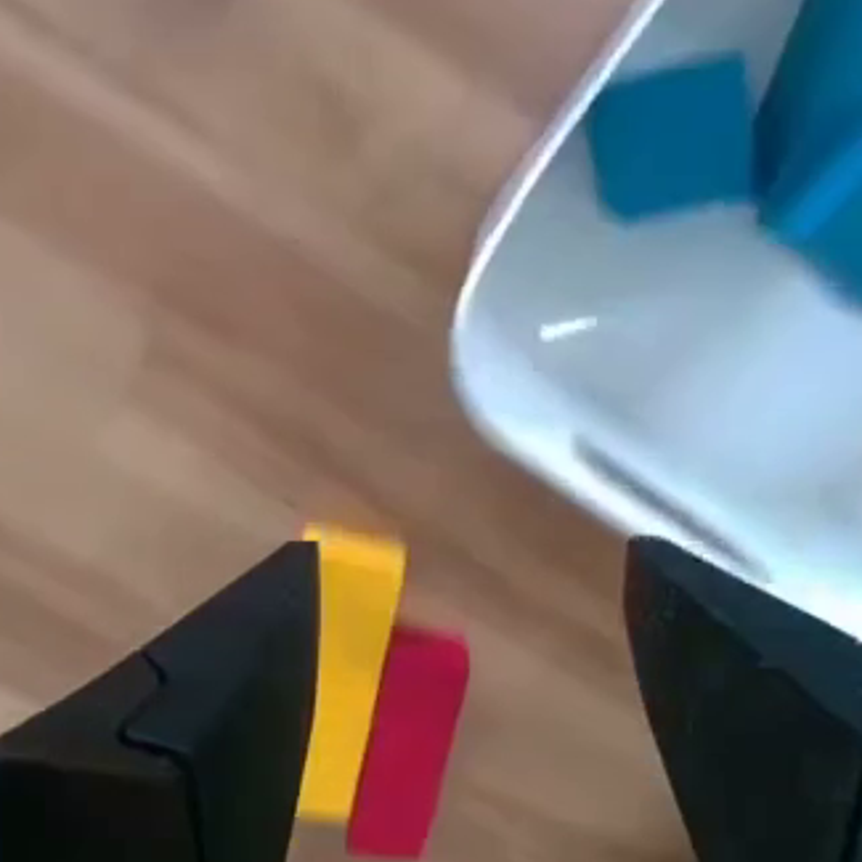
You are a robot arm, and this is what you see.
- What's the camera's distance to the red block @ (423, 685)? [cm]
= 25.3
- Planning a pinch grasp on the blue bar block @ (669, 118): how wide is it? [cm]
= 3.4
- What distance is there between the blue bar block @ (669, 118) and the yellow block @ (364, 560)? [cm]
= 13.6
